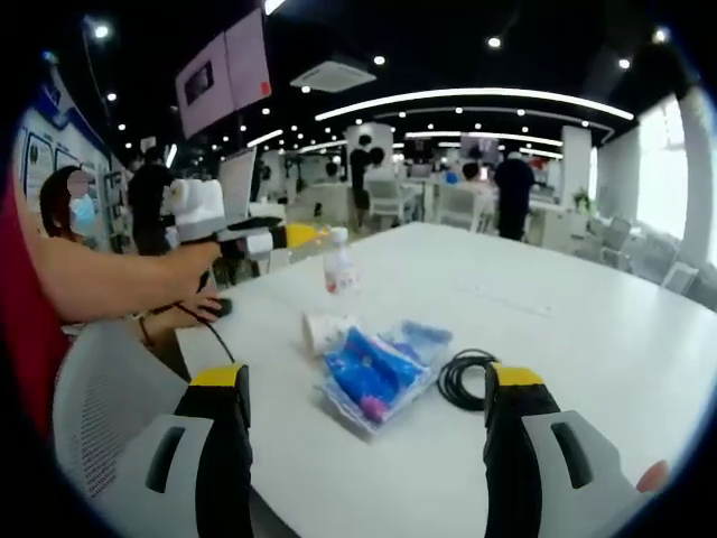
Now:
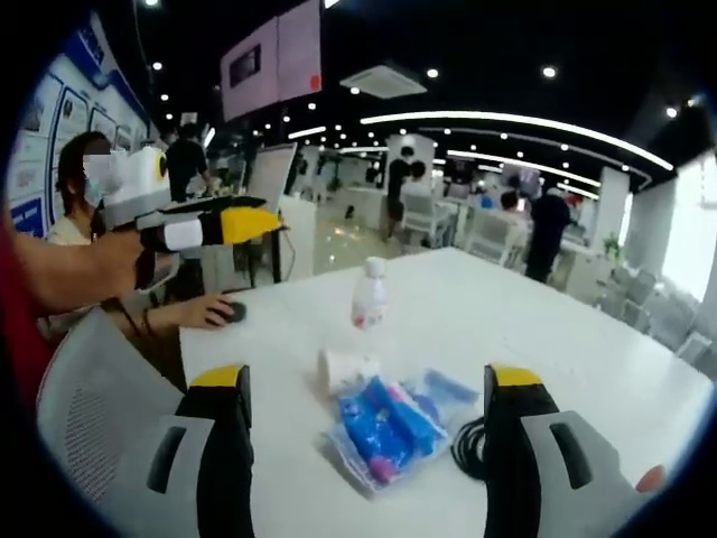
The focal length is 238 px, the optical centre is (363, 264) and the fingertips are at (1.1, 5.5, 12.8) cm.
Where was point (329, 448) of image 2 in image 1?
[323, 398]
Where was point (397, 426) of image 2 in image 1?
[380, 367]
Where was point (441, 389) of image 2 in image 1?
[418, 335]
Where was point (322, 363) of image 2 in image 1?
[305, 329]
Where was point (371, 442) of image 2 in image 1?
[359, 386]
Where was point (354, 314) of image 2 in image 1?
[327, 282]
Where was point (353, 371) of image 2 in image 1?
[333, 328]
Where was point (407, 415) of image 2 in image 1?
[387, 356]
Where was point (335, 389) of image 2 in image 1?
[320, 347]
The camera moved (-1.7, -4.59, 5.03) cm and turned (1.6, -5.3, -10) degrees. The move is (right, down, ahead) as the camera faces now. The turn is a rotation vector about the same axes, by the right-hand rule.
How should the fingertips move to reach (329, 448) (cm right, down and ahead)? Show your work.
Same point in image 1: (323, 398)
Lens distortion: too large to triangulate
Depth by eye ≈ 22.7 cm
Right of the camera ≈ -4.2 cm
Down from the camera ≈ 22.9 cm
Offset = (right, down, depth) - fingertips = (-4.2, 22.9, 22.7) - (1.1, 5.5, 12.8) = (-5.3, 17.4, 9.9) cm
Between the fingers? no
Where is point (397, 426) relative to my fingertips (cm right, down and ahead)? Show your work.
Same point in image 1: (380, 367)
Lens distortion: too large to triangulate
Depth by eye ≈ 23.4 cm
Right of the camera ≈ 4.0 cm
Down from the camera ≈ 19.4 cm
Offset = (right, down, depth) - fingertips = (4.0, 19.4, 23.4) - (1.1, 5.5, 12.8) = (2.9, 13.9, 10.6) cm
Between the fingers? no
